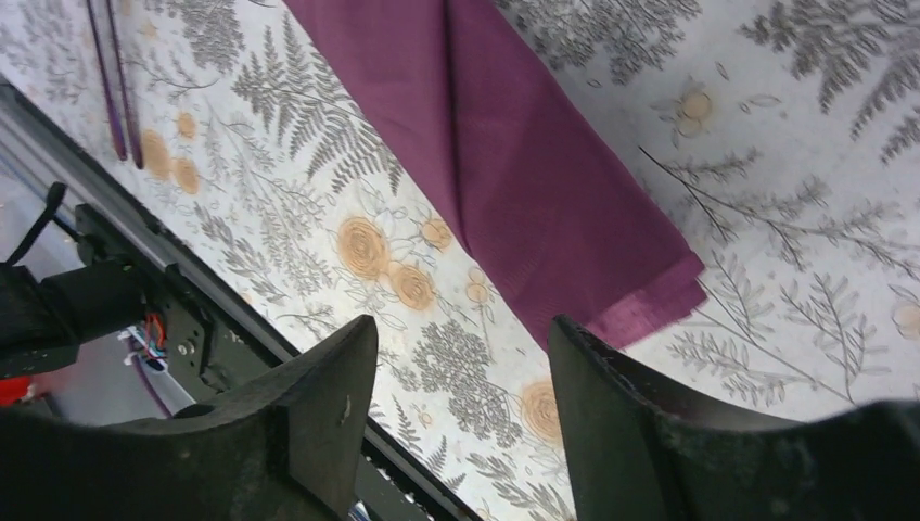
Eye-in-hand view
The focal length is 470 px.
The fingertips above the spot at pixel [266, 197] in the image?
No
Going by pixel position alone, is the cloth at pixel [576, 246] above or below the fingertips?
Above
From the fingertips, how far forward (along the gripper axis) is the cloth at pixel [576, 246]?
Approx. 4.2 centimetres
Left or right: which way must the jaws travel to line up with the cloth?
Right
